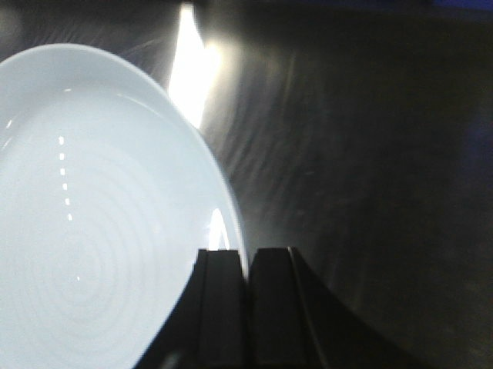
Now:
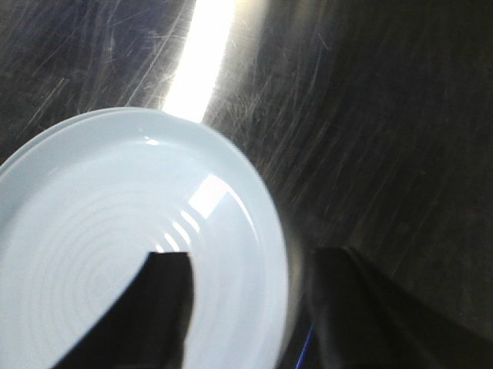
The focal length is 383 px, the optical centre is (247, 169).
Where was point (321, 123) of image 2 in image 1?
[239, 146]
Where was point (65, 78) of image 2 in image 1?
hidden
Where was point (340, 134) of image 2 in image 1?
[253, 152]
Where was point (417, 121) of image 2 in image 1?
[304, 139]
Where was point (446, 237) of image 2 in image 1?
[326, 217]
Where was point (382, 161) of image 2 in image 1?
[282, 169]
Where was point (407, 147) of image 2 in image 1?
[299, 157]
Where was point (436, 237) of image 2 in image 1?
[319, 218]
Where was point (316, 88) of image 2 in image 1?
[236, 122]
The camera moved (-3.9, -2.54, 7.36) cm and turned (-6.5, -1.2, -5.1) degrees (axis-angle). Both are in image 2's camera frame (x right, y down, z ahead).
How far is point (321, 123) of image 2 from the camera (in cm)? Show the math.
In image 1: (239, 146)
Lens distortion: small
Without the rotation = (239, 146) rotated by (6.5, 1.2, 5.1) degrees = (251, 102)
Disparity in x = 251 - 321 = -70 px
Pixels from centre = 251 - 247 = 4 px
Depth = (focal length * move right - pixels from centre * move ahead) / disparity = (383 * (-3.9) - 4 * 7.36) / (-70) = (-1493.7 - 29.44) / (-70) = -1523.14 / (-70) = 21.8 cm
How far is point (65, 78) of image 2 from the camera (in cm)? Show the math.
In image 1: hidden, so can't triangulate
Estimated depth: about 27.5 cm
